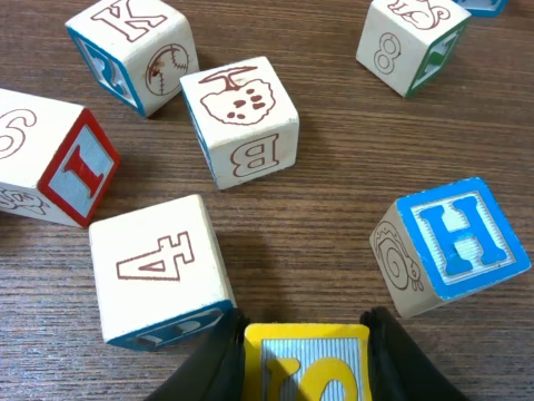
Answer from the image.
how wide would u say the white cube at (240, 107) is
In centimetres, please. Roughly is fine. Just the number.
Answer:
3
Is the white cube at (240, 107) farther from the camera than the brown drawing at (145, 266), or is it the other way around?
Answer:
white cube
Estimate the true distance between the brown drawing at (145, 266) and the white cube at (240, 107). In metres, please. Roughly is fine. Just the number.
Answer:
0.05
